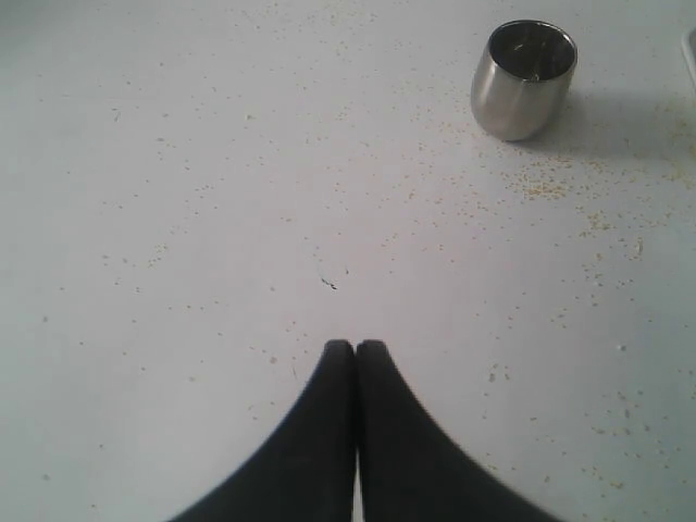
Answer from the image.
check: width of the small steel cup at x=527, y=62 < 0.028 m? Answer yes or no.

no

